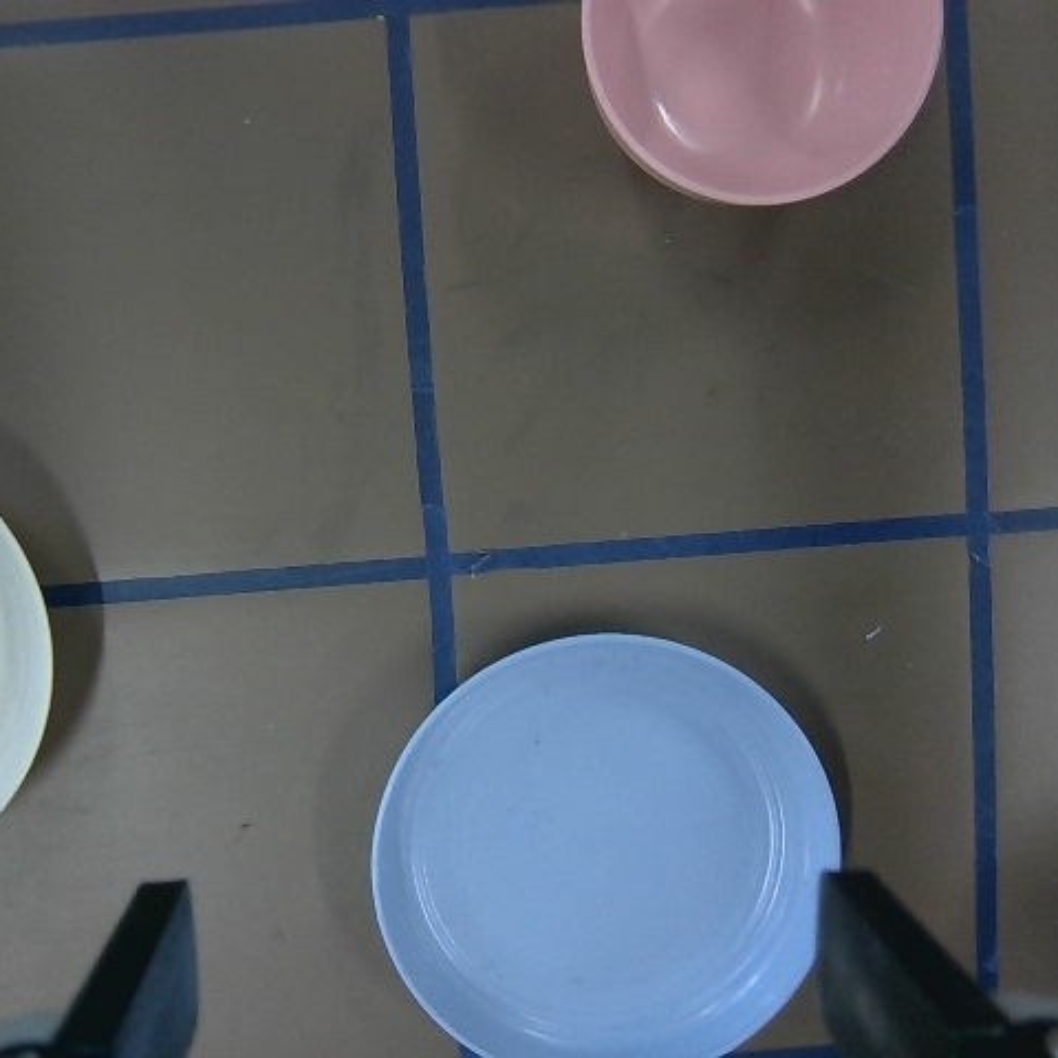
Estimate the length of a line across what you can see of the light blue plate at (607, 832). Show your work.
True span ≈ 20.5 cm
Edges: (373, 846), (838, 846)
Span in pixels = 838 - 373 = 465 px
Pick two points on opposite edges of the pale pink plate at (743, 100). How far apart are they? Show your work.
True span ≈ 12.4 cm
Edges: (598, 102), (922, 102)
Span in pixels = 922 - 598 = 324 px
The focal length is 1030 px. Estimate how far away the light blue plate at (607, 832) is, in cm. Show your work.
Distance from the camera = focal length * true span / span in pixels = 1030 * 20.5 / 465 = 45.4 cm
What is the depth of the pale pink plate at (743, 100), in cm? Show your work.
Distance from the camera = focal length * true span / span in pixels = 1030 * 12.4 / 324 = 39.4 cm
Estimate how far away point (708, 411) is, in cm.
44.8
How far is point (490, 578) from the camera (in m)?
0.453
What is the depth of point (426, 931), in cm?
46.1
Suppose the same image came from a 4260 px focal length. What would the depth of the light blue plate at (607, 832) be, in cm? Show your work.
Distance from the camera = focal length * true span / span in pixels = 4260 * 20.5 / 465 = 187.8 cm
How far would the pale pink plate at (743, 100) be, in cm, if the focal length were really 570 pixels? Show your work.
Distance from the camera = focal length * true span / span in pixels = 570 * 12.4 / 324 = 21.8 cm
